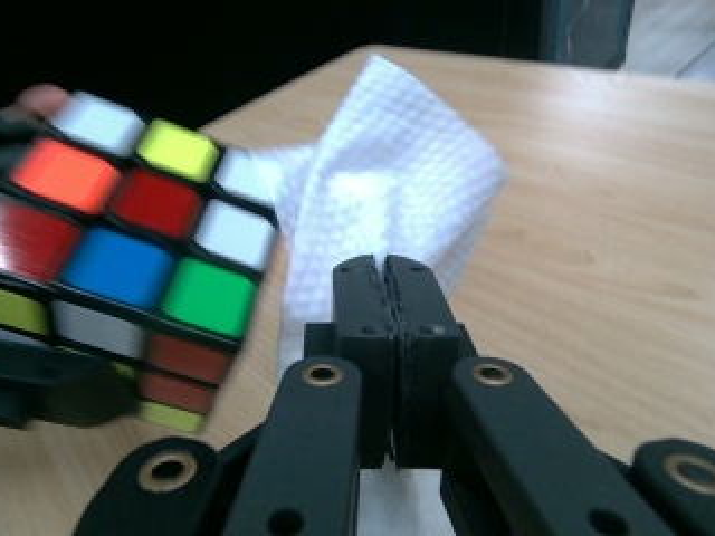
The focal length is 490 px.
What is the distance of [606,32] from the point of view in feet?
5.238

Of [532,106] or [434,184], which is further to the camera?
[532,106]

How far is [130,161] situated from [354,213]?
0.222 ft

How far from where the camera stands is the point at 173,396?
5.15 inches

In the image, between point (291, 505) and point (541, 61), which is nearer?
point (291, 505)

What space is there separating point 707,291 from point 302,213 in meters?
0.218

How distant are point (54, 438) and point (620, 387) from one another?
0.274 metres

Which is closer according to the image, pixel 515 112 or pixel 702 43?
pixel 515 112

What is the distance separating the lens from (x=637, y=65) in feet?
6.195

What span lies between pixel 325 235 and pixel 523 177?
0.260 meters

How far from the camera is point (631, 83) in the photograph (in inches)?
16.70

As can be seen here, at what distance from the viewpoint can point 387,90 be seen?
0.151 meters

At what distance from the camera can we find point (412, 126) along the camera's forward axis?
0.150 meters

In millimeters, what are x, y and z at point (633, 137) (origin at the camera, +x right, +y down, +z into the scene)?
(201, -95, 360)

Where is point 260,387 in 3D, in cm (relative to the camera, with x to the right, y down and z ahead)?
(-5.0, 6.1, 24.6)

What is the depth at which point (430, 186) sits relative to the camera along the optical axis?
0.140m

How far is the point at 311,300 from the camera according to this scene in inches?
4.52

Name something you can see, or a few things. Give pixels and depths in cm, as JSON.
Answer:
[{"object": "blurred cube", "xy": [110, 257], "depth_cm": 11.7}, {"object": "wipe", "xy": [392, 168], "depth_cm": 14.4}]
